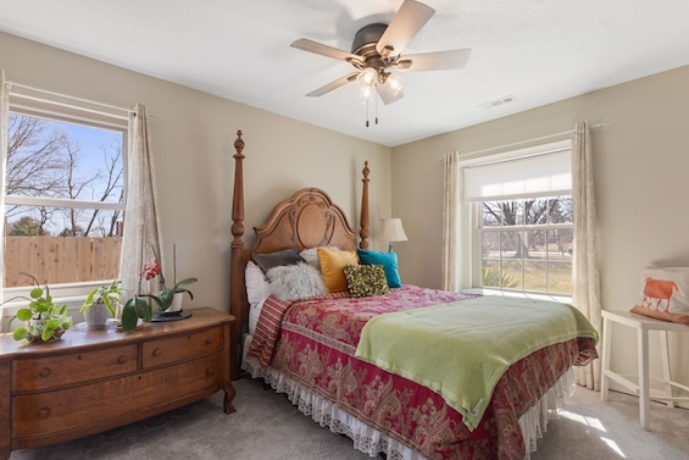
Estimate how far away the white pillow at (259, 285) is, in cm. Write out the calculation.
Edge pixels: (249, 260), (257, 304)
True size ≈ 38.9 cm
Size in the image = √((257 − 249)² + (304 − 260)²) = 45 px
Focal length ≈ 330 px
Depth = focal length × true size ÷ size in the image = 330 × 38.9 ÷ 45 = 285.3 cm
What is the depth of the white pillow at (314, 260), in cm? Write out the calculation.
Edge pixels: (303, 249), (339, 249)
True size ≈ 36.0 cm
Size in the image = 339 − 303 = 36 px
Depth = focal length × true size ÷ size in the image = 330 × 36.0 ÷ 36 = 330.0 cm
